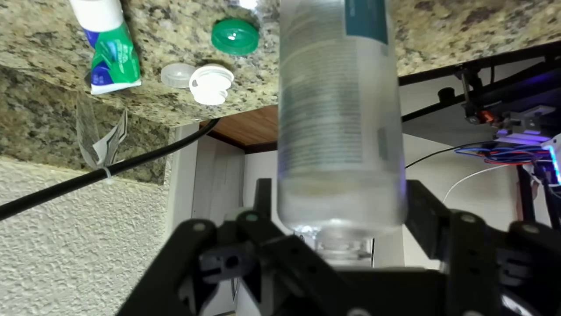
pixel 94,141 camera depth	0.33 meters
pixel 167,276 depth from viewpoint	0.09 meters
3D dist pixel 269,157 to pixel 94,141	3.28 meters
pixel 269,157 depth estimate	3.61 meters
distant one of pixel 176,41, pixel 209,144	pixel 209,144
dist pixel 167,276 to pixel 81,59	0.24 meters
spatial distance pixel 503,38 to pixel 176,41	0.22 meters
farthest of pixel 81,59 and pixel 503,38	pixel 81,59
